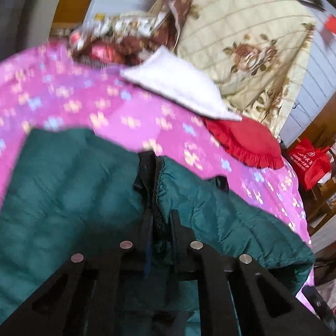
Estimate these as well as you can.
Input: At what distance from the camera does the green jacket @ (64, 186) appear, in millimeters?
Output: roughly 142 millimeters
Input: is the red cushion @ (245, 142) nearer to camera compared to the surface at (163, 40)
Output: yes
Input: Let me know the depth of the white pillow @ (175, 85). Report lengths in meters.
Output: roughly 0.482 meters
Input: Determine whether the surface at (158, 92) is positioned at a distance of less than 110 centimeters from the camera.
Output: yes
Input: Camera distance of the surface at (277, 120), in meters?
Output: roughly 0.667 meters
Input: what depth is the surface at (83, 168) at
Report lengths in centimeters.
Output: roughly 16.3 centimeters
